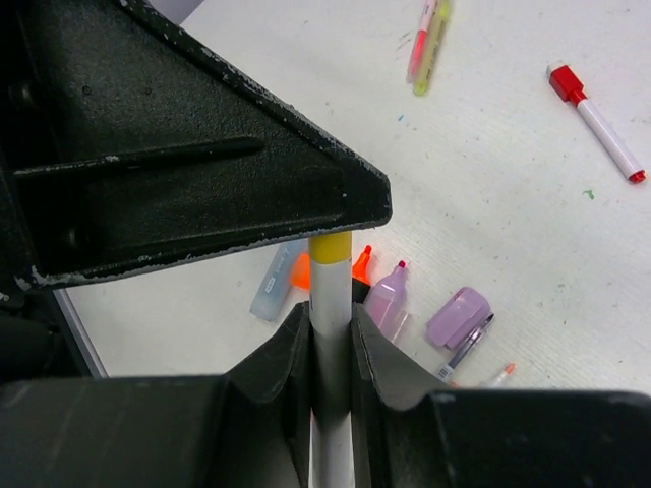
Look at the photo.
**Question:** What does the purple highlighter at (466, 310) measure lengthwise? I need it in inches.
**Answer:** around 1.8 in

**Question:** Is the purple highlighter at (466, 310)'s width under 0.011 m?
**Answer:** no

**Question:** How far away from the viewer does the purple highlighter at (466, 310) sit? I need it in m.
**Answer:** around 0.259 m

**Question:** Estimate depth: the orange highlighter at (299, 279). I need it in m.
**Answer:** around 0.314 m

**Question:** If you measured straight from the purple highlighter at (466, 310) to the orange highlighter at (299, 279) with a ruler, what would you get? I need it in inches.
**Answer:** around 5.0 in

